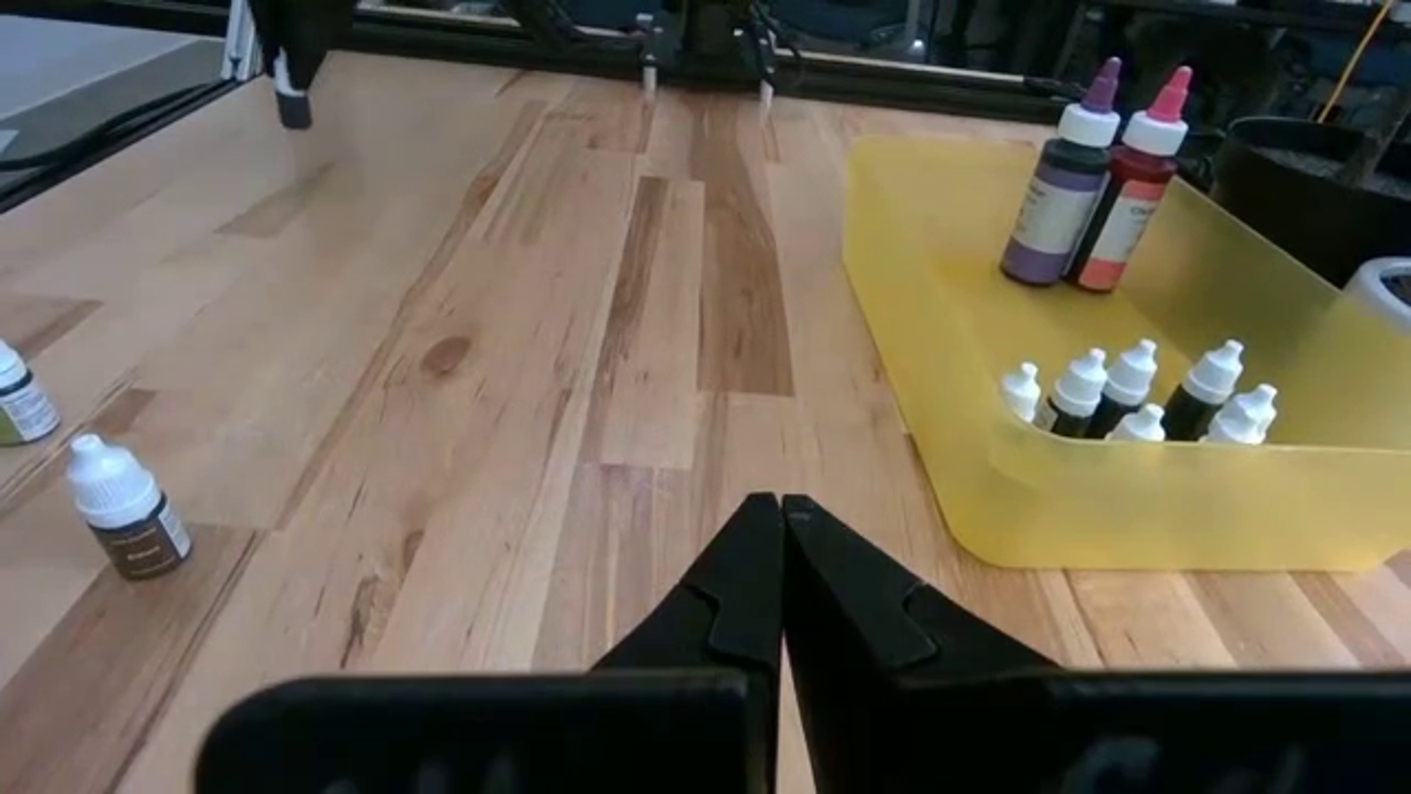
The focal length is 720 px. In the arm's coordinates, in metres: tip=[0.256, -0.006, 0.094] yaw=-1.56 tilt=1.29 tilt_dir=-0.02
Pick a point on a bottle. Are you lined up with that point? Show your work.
Bottle: pixel (1074, 162)
Going straight down, the gripper lands: below the image
Gap right in the image ≈ 0.184 m
Gap up in the image ≈ 0.297 m
Image right, in the arm's axes = (cos(yaw), sin(yaw)) = (cos(-1.56), sin(-1.56)) = (0.011, -1.000)
Image up, in the arm's axes = (-sin(yaw), cos(yaw)) = (1.000, 0.011)
Move = gap right × image right + gap up × image up = 0.184 × (0.011, -1.000) + 0.297 × (1.000, 0.011) = (0.299, -0.181) m
New position = tip + move = (0.256, -0.006) + (0.299, -0.181) = (0.555, -0.187) m
Length of the move = √(0.299² + (-0.181)²) = 0.350 m
Lined up (within 0.02 m)? 0.350 ≥ 0.02, so no
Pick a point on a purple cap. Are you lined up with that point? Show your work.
Purple cap: pixel (1099, 95)
Going straight down, the gripper lands: below the image
Gap right in the image ≈ 0.189 m
Gap up in the image ≈ 0.306 m
Image right, in the arm's axes = (cos(yaw), sin(yaw)) = (cos(-1.56), sin(-1.56)) = (0.011, -1.000)
Image up, in the arm's axes = (-sin(yaw), cos(yaw)) = (1.000, 0.011)
Move = gap right × image right + gap up × image up = 0.189 × (0.011, -1.000) + 0.306 × (1.000, 0.011) = (0.308, -0.186) m
New position = tip + move = (0.256, -0.006) + (0.308, -0.186) = (0.564, -0.192) m
Length of the move = √(0.308² + (-0.186)²) = 0.360 m
Lined up (within 0.02 m)? 0.360 ≥ 0.02, so no
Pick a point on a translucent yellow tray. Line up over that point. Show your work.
Translucent yellow tray: pixel (1054, 503)
Going straight down, the gripper lands: below the image
Gap right in the image ≈ 0.107 m
Gap up in the image ≈ 0.087 m
Image right, in the arm's axes = (cos(yaw), sin(yaw)) = (cos(-1.56), sin(-1.56)) = (0.011, -1.000)
Image up, in the arm's axes = (-sin(yaw), cos(yaw)) = (1.000, 0.011)
Move = gap right × image right + gap up × image up = 0.107 × (0.011, -1.000) + 0.087 × (1.000, 0.011) = (0.088, -0.106) m
New position = tip + move = (0.256, -0.006) + (0.088, -0.106) = (0.344, -0.112) m
Length of the move = √(0.088² + (-0.106)²) = 0.138 m
Lined up before the move (within 0.02 m)? 0.138 ≥ 0.02, so no
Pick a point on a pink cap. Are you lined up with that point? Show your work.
Pink cap: pixel (1169, 102)
Going straight down, the gripper lands: below the image
Gap right in the image ≈ 0.230 m
Gap up in the image ≈ 0.312 m
Image right, in the arm's axes = (cos(yaw), sin(yaw)) = (cos(-1.56), sin(-1.56)) = (0.011, -1.000)
Image up, in the arm's axes = (-sin(yaw), cos(yaw)) = (1.000, 0.011)
Move = gap right × image right + gap up × image up = 0.230 × (0.011, -1.000) + 0.312 × (1.000, 0.011) = (0.315, -0.227) m
New position = tip + move = (0.256, -0.006) + (0.315, -0.227) = (0.571, -0.233) m
Length of the move = √(0.315² + (-0.227)²) = 0.388 m
Lined up (within 0.02 m)? 0.388 ≥ 0.02, so no
